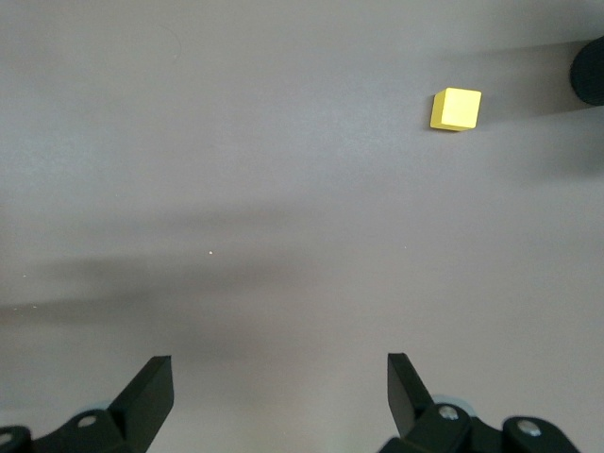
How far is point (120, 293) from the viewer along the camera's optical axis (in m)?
0.608

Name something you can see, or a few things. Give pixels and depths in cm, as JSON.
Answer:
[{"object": "block", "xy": [456, 109], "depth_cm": 50.4}]

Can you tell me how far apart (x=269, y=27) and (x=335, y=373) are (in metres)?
0.563

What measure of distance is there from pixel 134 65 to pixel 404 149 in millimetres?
428

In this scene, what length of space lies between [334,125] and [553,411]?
627 millimetres

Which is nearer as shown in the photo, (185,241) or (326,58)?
(326,58)

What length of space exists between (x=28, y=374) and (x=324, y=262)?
0.556 meters

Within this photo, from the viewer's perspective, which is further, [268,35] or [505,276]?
[505,276]

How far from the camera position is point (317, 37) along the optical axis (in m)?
0.534

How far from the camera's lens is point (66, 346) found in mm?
627

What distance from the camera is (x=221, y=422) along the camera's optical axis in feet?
2.131

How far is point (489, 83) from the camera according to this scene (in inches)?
21.36

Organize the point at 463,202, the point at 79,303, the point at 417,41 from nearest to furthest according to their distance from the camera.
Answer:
the point at 417,41, the point at 463,202, the point at 79,303

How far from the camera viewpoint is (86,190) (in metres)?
0.578

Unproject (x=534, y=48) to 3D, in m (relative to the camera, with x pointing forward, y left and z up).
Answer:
(0.533, -0.340, 0.265)

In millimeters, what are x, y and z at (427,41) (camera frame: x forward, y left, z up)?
(533, -182, 275)

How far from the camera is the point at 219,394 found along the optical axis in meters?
0.640

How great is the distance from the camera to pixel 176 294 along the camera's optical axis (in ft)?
1.994
